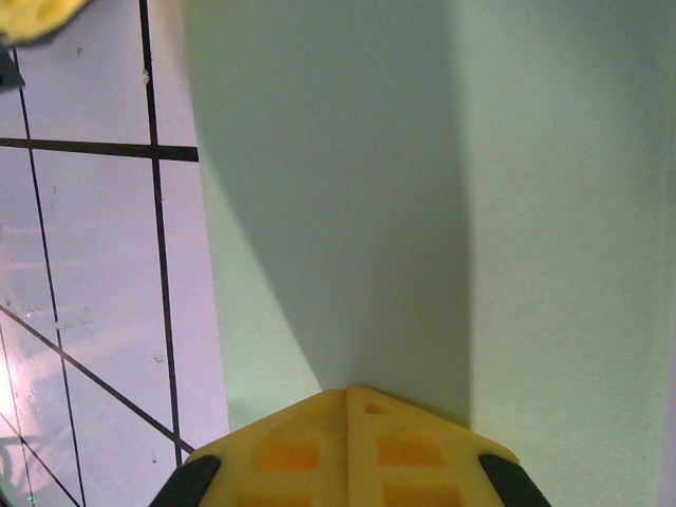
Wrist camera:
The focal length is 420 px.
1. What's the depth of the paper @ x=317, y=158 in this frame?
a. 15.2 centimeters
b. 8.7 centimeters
b. 8.7 centimeters
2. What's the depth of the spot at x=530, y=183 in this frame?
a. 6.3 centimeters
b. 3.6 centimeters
a. 6.3 centimeters
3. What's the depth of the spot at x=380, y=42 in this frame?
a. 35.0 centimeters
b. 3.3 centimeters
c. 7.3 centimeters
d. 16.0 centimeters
c. 7.3 centimeters
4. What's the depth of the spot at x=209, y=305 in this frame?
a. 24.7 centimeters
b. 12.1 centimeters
b. 12.1 centimeters
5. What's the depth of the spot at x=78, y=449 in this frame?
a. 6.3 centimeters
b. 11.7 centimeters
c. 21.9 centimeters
c. 21.9 centimeters
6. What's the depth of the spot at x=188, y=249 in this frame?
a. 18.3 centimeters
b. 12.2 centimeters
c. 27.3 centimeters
b. 12.2 centimeters
